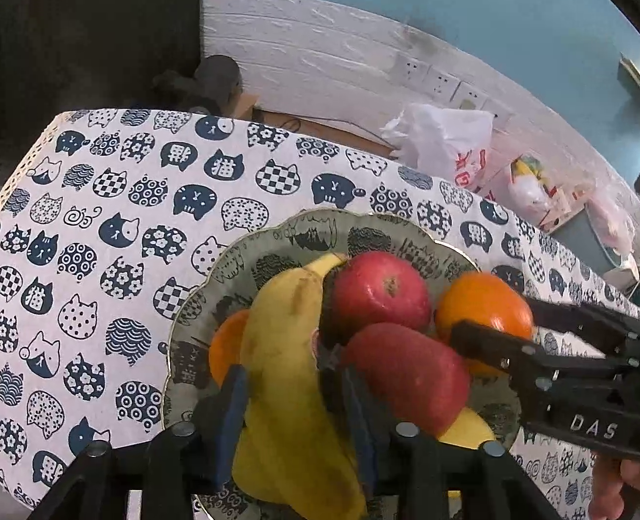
What's the depth to the surface at [284, 509]? (in inches) Reply in plain English. Its depth is about 5.8 in.
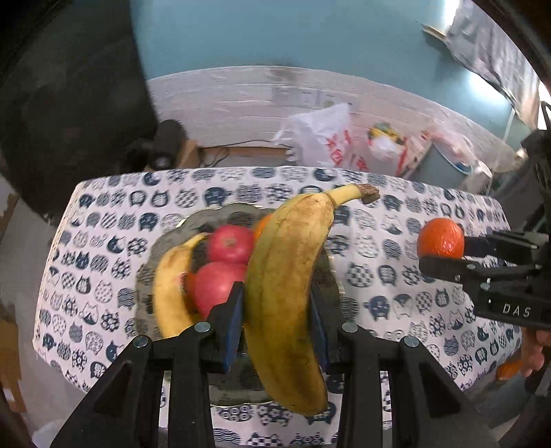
What's the depth to the surface at [135, 201]? (in inches) Reply in plain English. Its depth is about 12.8 in.
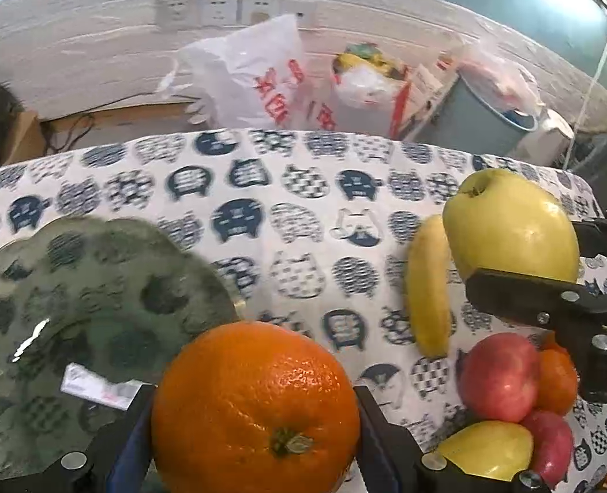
What's the depth to the surface at [315, 282]? (in inches) Reply in plain English. Its depth is about 10.2 in.
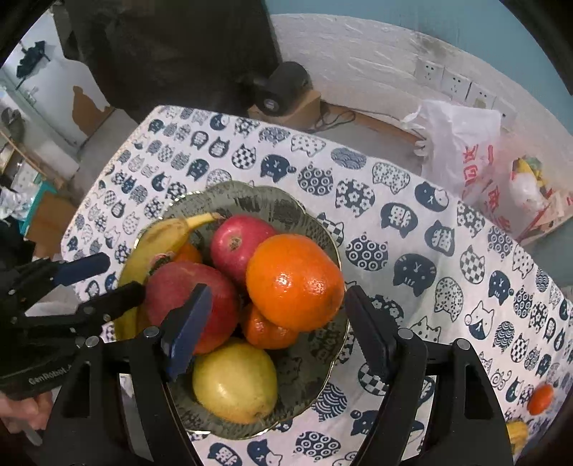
What's the depth to the surface at [262, 51]? (in inches) Reply in plain English. Its depth is about 23.1 in.
